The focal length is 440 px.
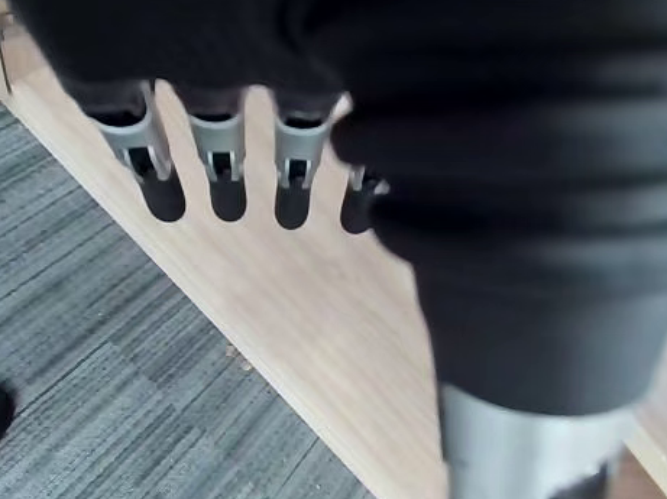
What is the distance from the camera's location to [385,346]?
2.180 ft

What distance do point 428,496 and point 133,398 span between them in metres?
0.444

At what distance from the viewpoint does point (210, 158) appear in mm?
149

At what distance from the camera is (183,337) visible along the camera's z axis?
0.576m

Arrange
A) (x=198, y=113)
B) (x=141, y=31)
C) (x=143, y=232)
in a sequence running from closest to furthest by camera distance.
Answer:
(x=141, y=31) → (x=198, y=113) → (x=143, y=232)

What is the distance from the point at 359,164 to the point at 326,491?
65.7 centimetres

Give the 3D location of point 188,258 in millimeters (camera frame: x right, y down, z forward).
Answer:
(-189, 11, 557)

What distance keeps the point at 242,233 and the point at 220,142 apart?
1.555 feet

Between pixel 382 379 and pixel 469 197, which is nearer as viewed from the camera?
pixel 469 197

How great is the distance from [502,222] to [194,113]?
0.100 m

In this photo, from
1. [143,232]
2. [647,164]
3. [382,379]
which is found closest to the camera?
[647,164]

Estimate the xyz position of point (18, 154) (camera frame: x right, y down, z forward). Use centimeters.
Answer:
(-40.4, -12.2, 54.6)

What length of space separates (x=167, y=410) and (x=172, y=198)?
0.468 meters

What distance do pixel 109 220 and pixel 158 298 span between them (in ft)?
0.405

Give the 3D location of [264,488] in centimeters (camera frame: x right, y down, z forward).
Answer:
(-9.6, 32.9, 56.7)

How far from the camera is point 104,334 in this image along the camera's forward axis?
529 mm

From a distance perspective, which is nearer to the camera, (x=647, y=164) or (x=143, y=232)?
(x=647, y=164)

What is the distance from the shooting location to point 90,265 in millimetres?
546

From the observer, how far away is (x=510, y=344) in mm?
50

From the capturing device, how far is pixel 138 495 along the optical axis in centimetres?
48.9

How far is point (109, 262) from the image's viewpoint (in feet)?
1.833

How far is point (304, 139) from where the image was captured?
0.406ft

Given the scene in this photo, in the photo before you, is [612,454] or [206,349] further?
[206,349]
